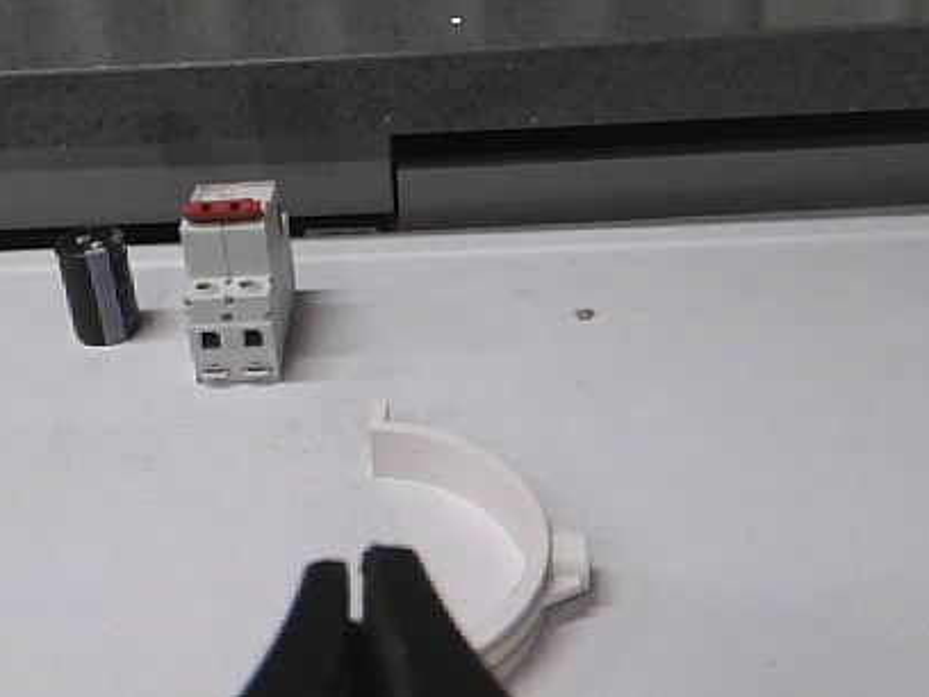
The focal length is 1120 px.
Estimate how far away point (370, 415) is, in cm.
44.2
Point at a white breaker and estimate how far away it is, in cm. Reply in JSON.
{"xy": [237, 294], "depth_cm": 44.7}
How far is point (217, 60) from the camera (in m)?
0.533
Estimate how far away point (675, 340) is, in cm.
47.2
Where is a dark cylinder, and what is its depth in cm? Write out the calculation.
Pixel: (92, 253)
Opposite edges: (86, 230), (112, 343)
Size in the image = √((112 - 86)² + (343 - 230)²) = 116 px
Real size ≈ 5.1 cm
Depth = focal length × real size / size in the image = 1120 × 5.1 / 116 = 49.2 cm
